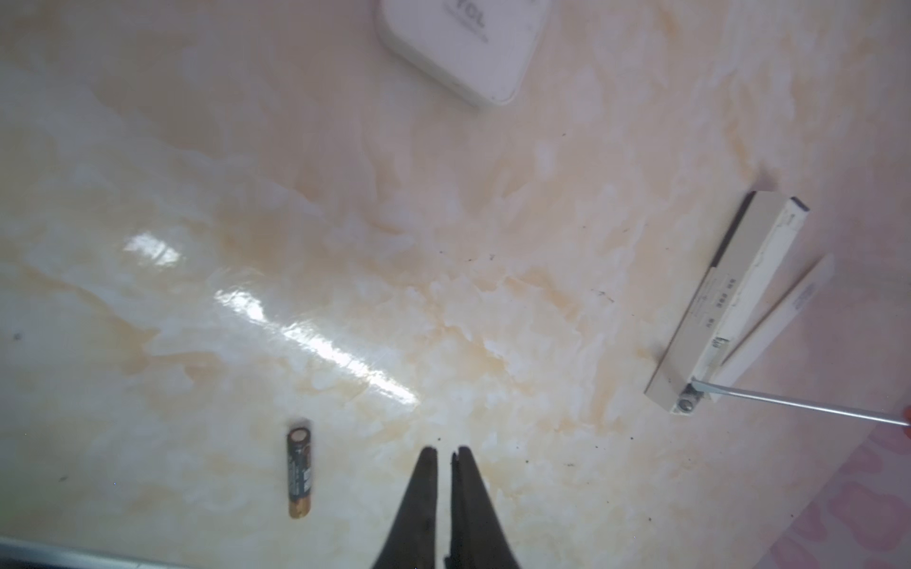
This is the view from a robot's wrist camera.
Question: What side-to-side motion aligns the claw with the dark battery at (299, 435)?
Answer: Roughly 6.7 cm left.

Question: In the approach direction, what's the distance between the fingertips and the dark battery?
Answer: 4.4 cm forward.

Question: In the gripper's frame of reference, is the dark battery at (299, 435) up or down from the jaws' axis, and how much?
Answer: Shift 4.0 cm down.

